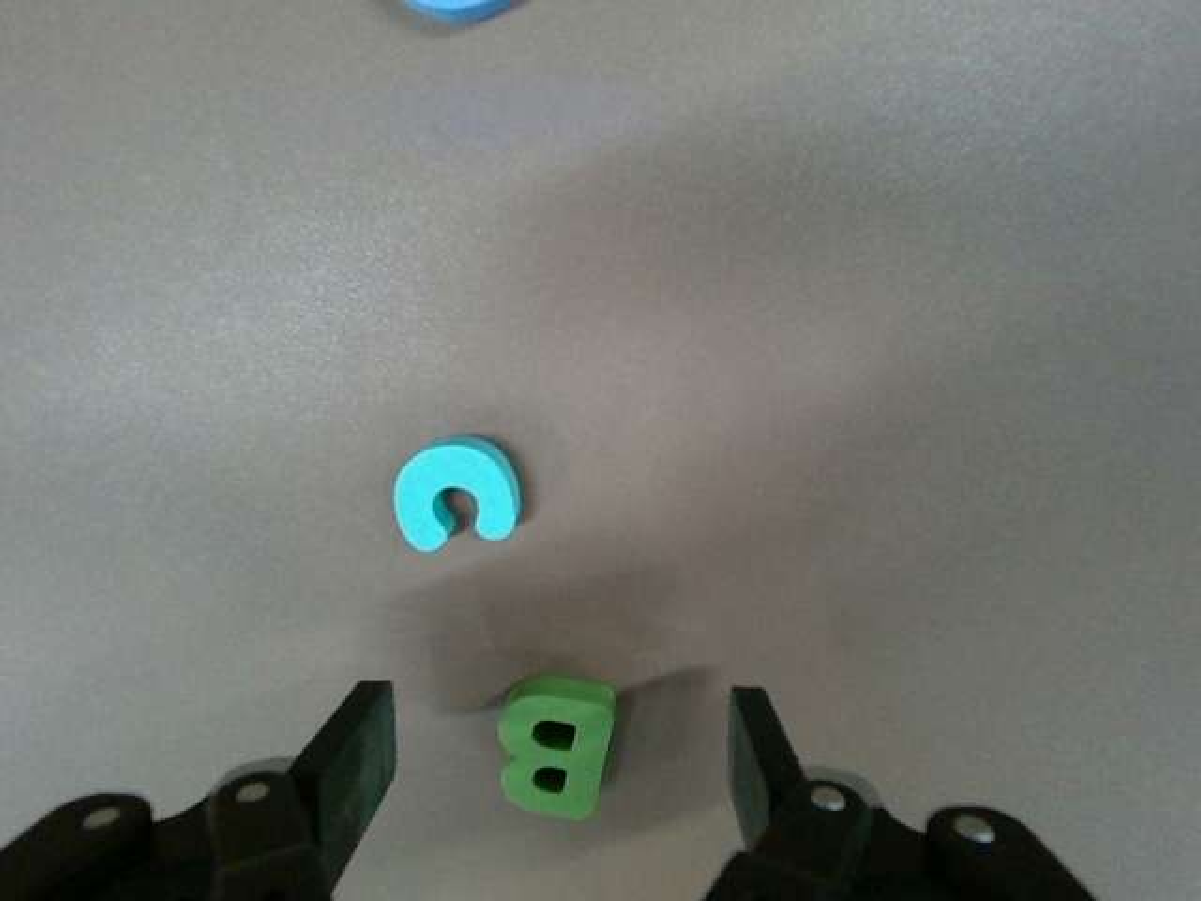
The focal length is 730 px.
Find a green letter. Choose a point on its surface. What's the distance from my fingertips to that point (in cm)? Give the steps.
Where the fingertips would meet: pixel (560, 733), depth ≈ 16.4 cm
Green letter: pixel (556, 723), depth ≈ 16.8 cm
Ahead = object depth - fingertip depth = 16.8 - 16.4 = 0.4 cm
Right of the fingertips ≈ -0.1 cm
Down from the fingertips ≈ -0.1 cm
Total distance = √(ahead² + right² + down²) = √(0.4² + (-0.1)² + (-0.1)²) = 0.4 cm
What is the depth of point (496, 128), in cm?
13.6
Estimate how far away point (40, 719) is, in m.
0.170
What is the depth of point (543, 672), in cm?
16.6
